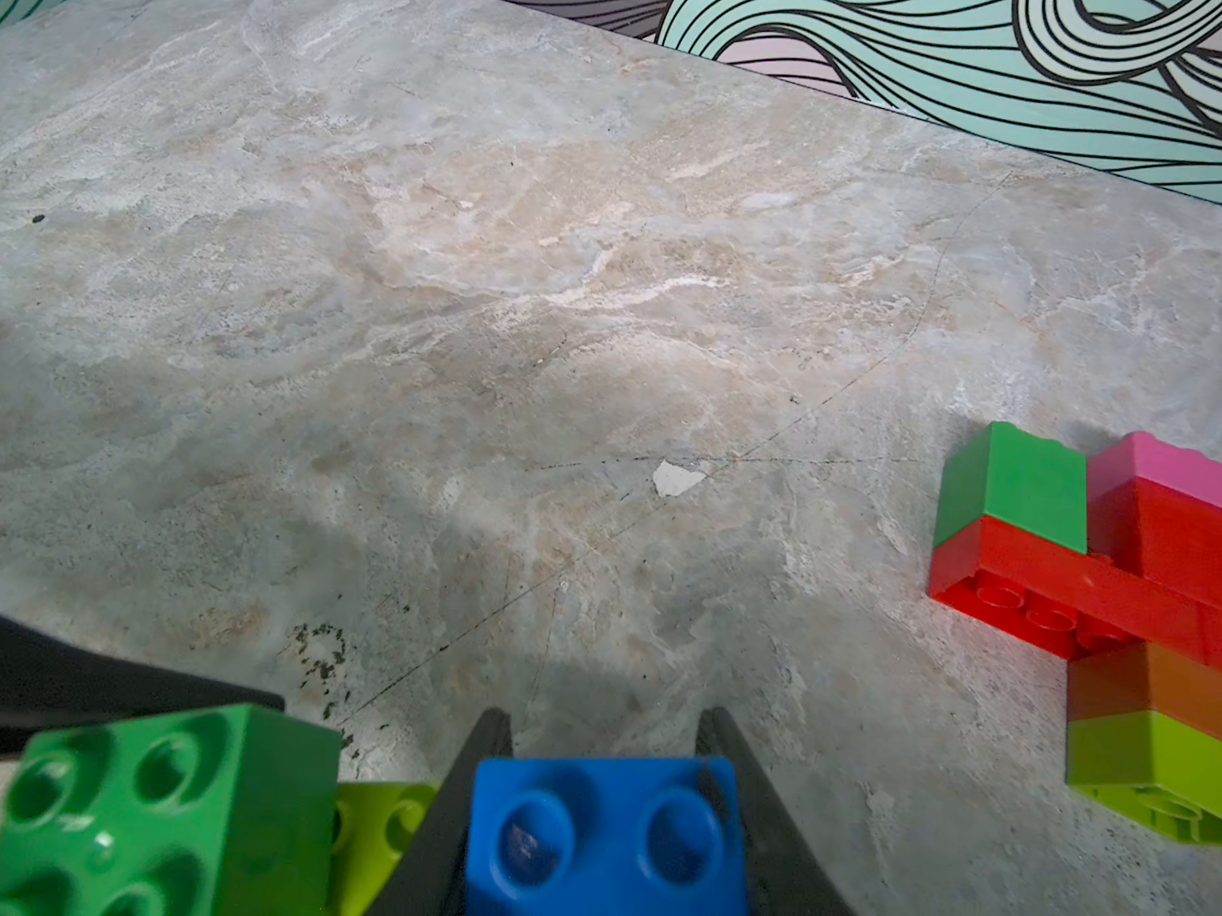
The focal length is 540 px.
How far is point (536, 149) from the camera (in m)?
0.32
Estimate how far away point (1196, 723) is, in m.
0.15
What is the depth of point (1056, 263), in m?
0.30
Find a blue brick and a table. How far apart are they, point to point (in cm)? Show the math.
Blue brick: at (605, 837), depth ~ 6.2 cm
Table: at (478, 292), depth ~ 26.2 cm
Gap in the image plane ~ 12.2 cm
Depth gap = 26.2 - 6.2 = 20.0 cm
Total distance = sqrt(gap in the image plane**2 + depth gap**2) = sqrt(12.2**2 + 20.0**2) = 23.4 cm
